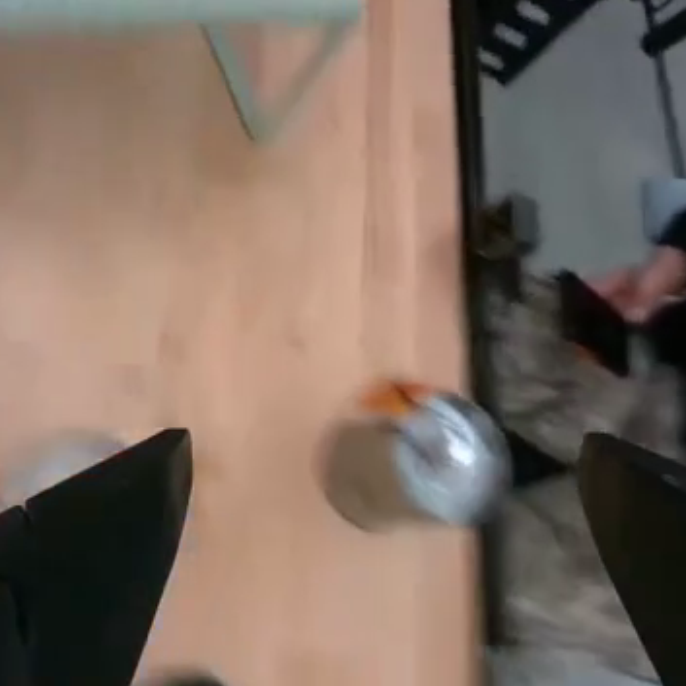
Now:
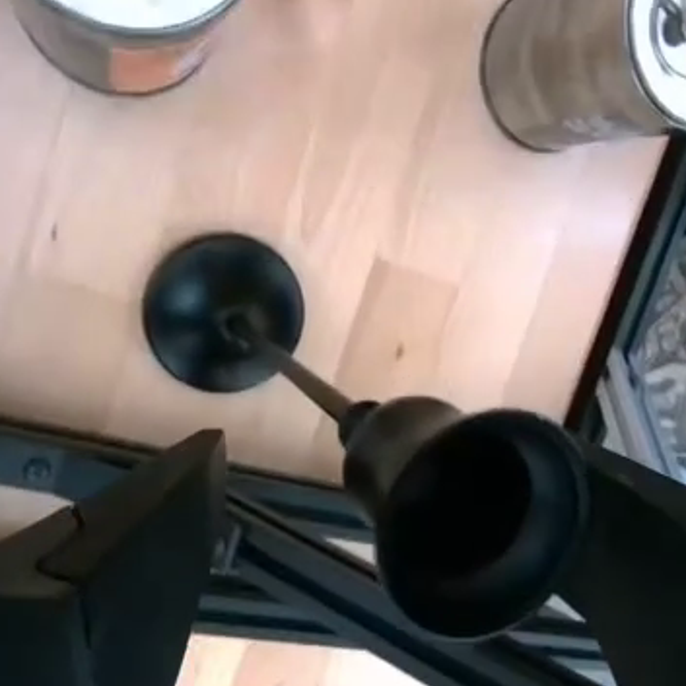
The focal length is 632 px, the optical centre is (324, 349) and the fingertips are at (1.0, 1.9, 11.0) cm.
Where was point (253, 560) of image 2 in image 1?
out of view
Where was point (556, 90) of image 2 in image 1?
[374, 506]
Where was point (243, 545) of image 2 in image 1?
out of view
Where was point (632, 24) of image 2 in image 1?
[402, 472]
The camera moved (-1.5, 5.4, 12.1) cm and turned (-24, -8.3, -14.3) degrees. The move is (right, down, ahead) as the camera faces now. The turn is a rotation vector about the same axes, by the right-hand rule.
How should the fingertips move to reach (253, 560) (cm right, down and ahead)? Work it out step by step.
In image 1: out of view, so can't triangulate
Estimated depth ≈ 23.6 cm
Right of the camera = (x - centre x) × depth / focal length = (253 - 324) × 23.6 / 632 = -2.7 cm
Down from the camera = (y - centre y) × depth / focal length = (560 - 349) × 23.6 / 632 = 7.9 cm
From the fingertips = (right, down, depth) - fingertips = (-2.7, 7.9, 23.6) - (1.0, 1.9, 11.0) = (-3.7, 6.0, 12.6) cm
Would the fingertips close on that exact spot? no
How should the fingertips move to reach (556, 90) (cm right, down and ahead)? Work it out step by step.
In image 1: (374, 506)
Lens distortion: small
Corrected for the turn = (374, 506) rotated by (24, 8.3, 14.3) degrees = (459, 259)
Parallax in y = 259 - 90 = 169 px
Pixels from centre = 259 - 349 = -90 px
Depth = (focal length × move down - pixels from centre × move ahead) / parallax = (632 × 5.4 - (-90) × 12.1) / 169 = (3412.8 - (-1089)) / 169 = 4501.8 / 169 = 26.6 cm
Right of the camera ≈ 9.9 cm
Down from the camera ≈ -11.0 cm
From the fingertips = (right, down, depth) - fingertips = (9.9, -11.0, 26.6) - (1.0, 1.9, 11.0) = (8.9, -12.9, 15.6) cm
Would the fingertips close on that exact spot? no
